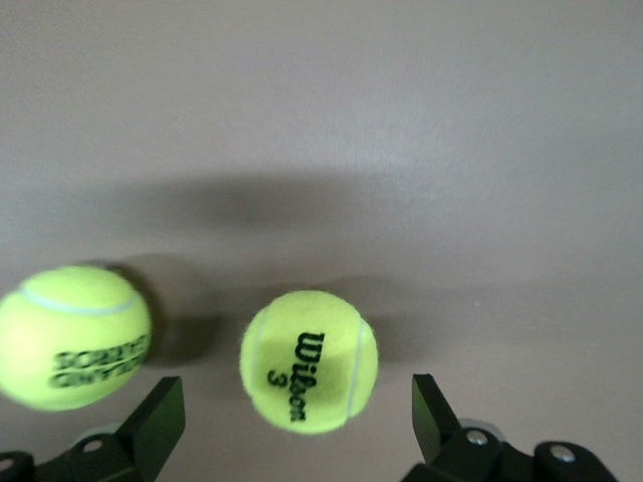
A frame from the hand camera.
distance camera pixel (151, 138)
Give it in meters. 0.213 m.
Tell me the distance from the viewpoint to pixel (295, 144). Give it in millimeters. 214 mm.
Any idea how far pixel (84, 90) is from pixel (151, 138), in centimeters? 4.3 cm.
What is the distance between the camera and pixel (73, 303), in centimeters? 18.1 cm.
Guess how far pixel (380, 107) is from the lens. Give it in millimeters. 211 mm.
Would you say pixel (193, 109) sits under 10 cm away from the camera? No.
